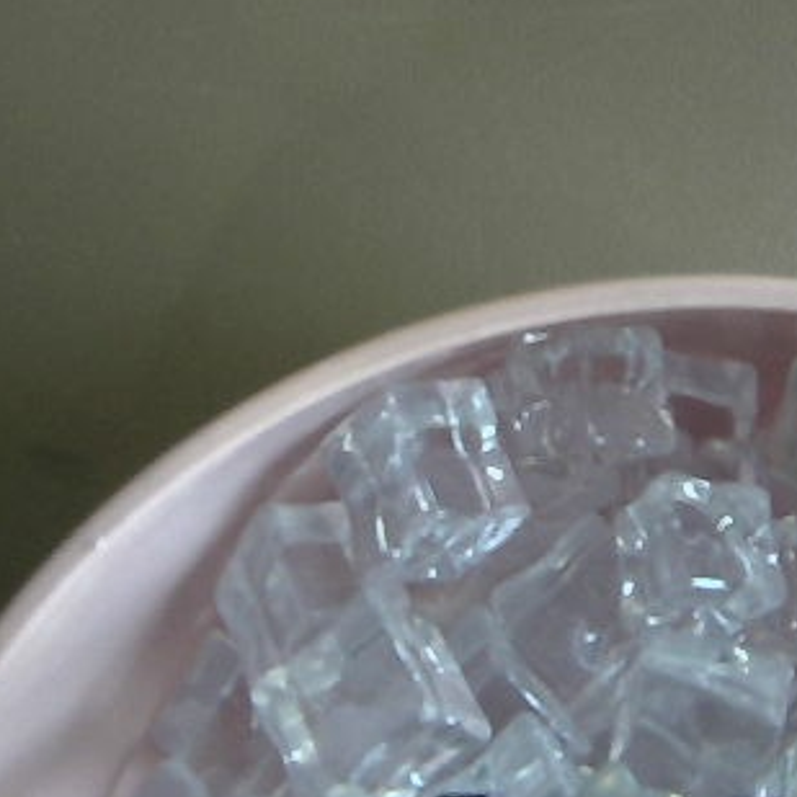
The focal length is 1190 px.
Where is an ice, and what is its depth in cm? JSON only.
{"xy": [421, 470], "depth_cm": 17.6}
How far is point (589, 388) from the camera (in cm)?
18.0
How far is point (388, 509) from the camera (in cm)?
17.6
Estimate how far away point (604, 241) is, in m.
0.23
